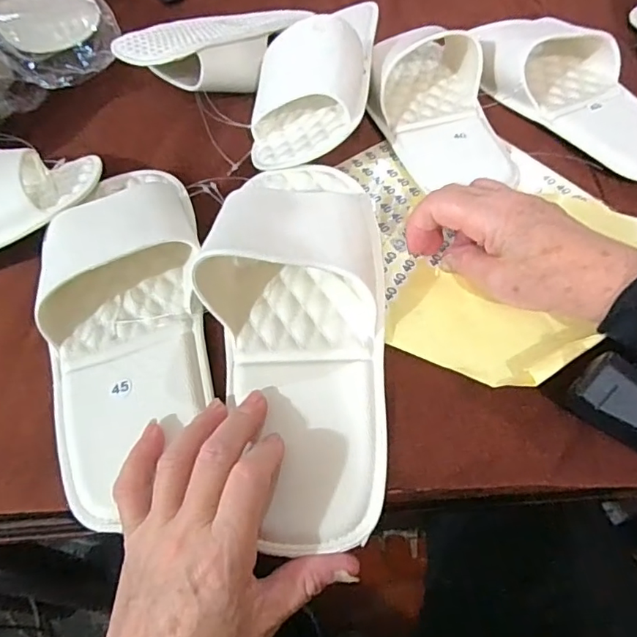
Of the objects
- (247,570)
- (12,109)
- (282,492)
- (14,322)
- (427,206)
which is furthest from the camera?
(12,109)

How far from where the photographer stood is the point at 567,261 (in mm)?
276

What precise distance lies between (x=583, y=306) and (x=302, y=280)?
0.554 ft

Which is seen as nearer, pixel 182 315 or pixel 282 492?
pixel 282 492

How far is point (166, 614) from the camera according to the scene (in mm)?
224

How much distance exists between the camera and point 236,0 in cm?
60.5

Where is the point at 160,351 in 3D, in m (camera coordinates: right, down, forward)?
(-0.100, 0.021, 0.325)

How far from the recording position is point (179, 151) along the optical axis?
461 millimetres

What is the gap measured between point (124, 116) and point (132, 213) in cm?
18.2

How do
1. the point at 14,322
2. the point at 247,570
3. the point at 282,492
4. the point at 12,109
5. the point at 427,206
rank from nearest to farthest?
the point at 247,570
the point at 282,492
the point at 427,206
the point at 14,322
the point at 12,109

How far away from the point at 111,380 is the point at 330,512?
0.510ft

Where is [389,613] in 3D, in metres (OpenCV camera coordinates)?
(0.069, 0.287, 0.501)

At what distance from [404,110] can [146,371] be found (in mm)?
300

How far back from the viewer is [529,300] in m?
0.293

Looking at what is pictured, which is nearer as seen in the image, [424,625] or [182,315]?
[182,315]

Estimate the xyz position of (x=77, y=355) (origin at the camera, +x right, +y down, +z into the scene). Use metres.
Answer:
(-0.154, 0.024, 0.329)

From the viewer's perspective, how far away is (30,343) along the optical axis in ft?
1.178

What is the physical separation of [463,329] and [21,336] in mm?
302

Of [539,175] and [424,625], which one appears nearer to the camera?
[539,175]

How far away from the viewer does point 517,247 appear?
28.6cm

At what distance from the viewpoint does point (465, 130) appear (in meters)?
0.412

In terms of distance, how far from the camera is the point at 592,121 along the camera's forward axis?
0.410 meters

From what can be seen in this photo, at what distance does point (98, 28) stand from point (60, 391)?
37.4 cm
